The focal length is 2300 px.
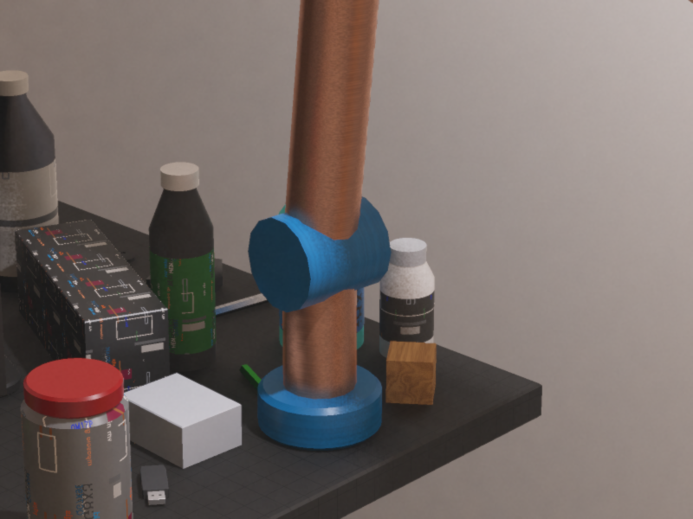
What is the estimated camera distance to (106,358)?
1755mm

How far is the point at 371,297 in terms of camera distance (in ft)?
7.425

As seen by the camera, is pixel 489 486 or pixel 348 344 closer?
pixel 348 344

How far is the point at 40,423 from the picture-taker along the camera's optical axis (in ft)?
4.932

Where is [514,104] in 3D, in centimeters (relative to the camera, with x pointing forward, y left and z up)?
(206.2, -15.1, 13.9)

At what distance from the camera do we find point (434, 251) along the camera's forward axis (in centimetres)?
218.5

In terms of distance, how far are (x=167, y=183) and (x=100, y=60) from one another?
696 millimetres

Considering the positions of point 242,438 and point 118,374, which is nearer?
point 118,374

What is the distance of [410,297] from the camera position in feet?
5.995

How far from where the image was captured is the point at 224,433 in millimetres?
1696

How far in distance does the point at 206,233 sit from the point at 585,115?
39.5 centimetres

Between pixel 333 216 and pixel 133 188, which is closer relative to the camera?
pixel 333 216

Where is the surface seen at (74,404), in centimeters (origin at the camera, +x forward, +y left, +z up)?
(149.4, 17.7, -9.4)

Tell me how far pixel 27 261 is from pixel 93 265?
74 millimetres

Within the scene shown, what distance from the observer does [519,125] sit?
81.32 inches

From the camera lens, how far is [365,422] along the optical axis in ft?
5.602

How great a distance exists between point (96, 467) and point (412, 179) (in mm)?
734

